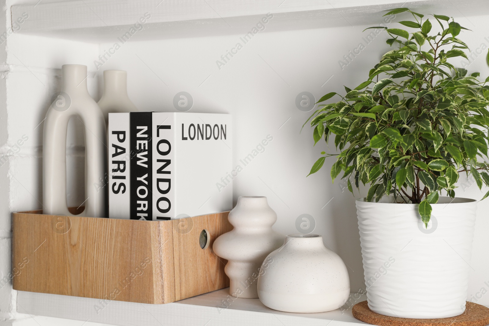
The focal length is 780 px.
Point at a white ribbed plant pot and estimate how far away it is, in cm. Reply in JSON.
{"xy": [417, 257], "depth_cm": 106.0}
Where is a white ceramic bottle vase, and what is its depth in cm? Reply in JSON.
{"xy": [57, 145], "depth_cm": 130.5}
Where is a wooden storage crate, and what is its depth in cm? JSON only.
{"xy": [118, 257], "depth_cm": 120.6}
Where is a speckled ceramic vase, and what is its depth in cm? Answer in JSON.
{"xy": [247, 244], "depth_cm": 121.2}
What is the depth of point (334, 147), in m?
1.27
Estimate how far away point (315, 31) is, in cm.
128.5
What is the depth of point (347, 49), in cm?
126.0
